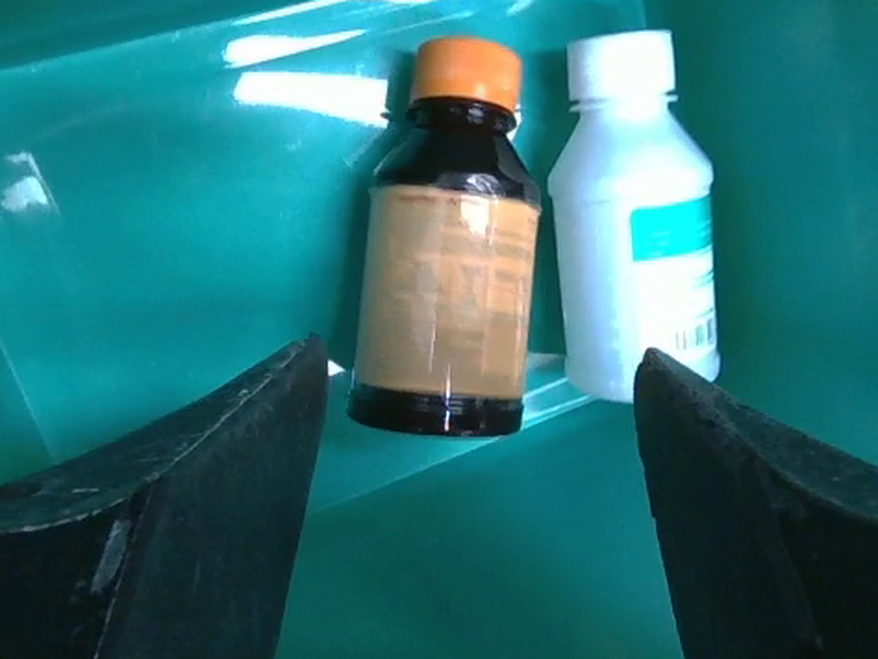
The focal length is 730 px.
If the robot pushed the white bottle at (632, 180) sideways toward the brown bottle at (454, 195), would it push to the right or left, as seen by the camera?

left

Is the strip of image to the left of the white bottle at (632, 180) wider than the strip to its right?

yes

